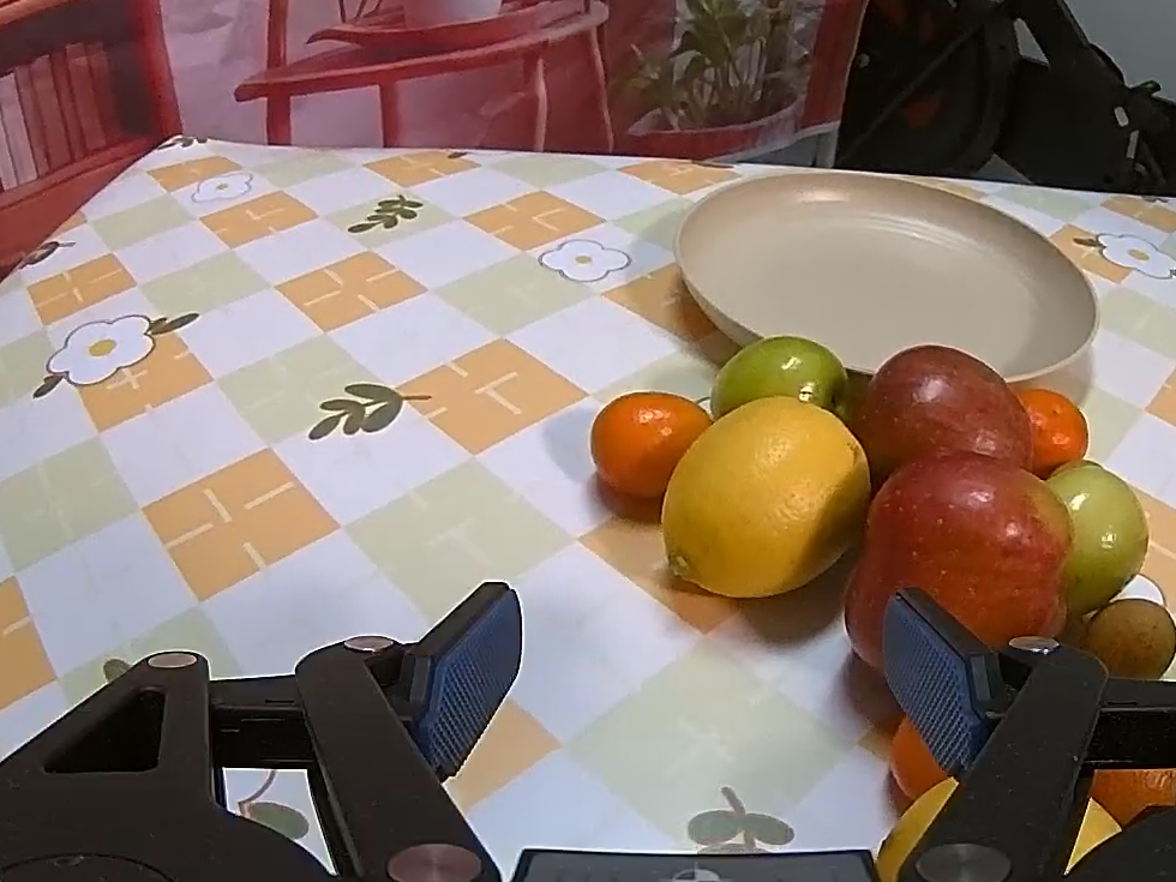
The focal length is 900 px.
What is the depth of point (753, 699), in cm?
24.0
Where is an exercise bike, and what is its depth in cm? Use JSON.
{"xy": [940, 97], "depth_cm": 137.8}
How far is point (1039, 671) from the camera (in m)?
0.10
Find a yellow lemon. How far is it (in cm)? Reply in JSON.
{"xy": [766, 498], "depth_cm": 24.3}
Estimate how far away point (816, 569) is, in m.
0.25
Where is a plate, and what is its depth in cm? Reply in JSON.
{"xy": [859, 265], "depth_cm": 43.3}
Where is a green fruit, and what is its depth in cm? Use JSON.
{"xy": [773, 367], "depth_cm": 29.9}
